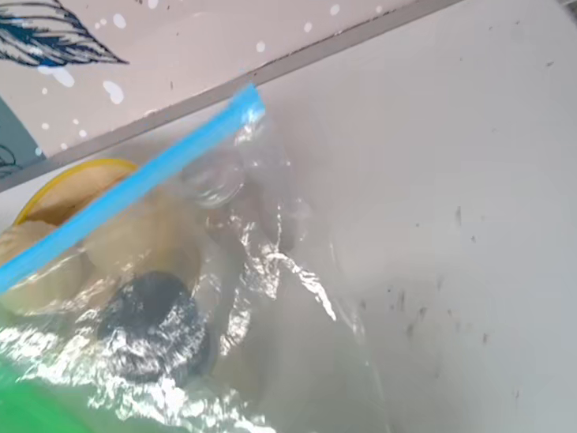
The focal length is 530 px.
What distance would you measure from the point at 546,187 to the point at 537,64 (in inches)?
4.19

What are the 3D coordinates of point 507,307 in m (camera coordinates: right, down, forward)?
(0.138, 0.056, 0.387)

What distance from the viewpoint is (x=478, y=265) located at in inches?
15.91

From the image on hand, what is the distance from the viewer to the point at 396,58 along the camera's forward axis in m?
0.509

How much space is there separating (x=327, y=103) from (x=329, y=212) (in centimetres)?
11.0

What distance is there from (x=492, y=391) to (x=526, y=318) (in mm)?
51

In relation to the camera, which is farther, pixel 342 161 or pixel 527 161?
pixel 342 161

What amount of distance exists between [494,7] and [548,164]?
159 millimetres

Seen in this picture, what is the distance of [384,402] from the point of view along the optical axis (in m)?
0.373

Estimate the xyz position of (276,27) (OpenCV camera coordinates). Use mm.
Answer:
(-16, -181, 552)

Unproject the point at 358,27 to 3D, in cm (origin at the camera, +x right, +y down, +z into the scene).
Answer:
(6.6, -18.1, 56.8)

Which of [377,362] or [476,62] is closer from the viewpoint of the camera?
[377,362]

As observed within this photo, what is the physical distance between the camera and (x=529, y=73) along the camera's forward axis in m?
0.468

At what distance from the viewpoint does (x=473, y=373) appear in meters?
0.372

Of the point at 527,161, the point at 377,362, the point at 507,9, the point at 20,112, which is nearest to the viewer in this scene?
the point at 377,362

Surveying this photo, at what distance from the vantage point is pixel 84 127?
0.578m

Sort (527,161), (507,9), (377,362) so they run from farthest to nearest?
(507,9), (527,161), (377,362)

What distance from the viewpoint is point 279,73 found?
56.4 centimetres

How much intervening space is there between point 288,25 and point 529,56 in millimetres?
217

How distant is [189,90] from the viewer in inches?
22.76

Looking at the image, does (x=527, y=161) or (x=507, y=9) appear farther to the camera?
(x=507, y=9)

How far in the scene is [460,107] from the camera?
0.468m

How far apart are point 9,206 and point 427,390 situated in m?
0.448
